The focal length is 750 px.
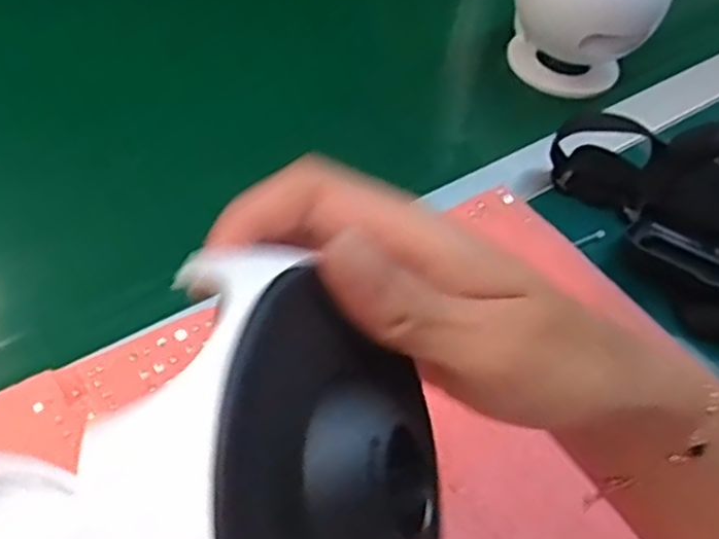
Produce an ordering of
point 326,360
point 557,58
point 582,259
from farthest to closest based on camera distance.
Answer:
point 557,58 > point 582,259 > point 326,360

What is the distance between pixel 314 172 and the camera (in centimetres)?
19.7

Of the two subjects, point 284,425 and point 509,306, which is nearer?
point 284,425

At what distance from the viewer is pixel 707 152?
1.690 ft

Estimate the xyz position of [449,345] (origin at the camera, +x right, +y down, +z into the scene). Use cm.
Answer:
(2.2, 1.9, 18.6)

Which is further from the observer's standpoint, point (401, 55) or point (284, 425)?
point (401, 55)

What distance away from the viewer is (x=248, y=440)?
13.8cm

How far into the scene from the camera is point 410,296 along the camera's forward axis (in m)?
0.185

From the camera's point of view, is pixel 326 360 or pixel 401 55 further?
pixel 401 55

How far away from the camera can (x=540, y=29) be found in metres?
0.602

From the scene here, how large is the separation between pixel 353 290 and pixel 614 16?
0.443 metres

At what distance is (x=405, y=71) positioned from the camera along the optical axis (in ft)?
4.226

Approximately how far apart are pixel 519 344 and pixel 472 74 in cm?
113.2

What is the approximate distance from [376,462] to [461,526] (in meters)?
0.228

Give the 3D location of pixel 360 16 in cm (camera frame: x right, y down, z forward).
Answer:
(0.1, -43.4, 127.5)

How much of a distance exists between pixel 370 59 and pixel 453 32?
153mm

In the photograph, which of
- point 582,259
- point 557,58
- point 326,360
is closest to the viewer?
point 326,360

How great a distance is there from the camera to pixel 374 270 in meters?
0.180

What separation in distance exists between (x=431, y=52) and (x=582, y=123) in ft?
2.594

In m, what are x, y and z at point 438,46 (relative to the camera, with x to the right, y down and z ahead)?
(0.132, -0.375, 1.255)

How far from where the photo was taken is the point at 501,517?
1.214 feet

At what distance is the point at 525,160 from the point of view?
22.19 inches

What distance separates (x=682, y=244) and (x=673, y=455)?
0.958 feet
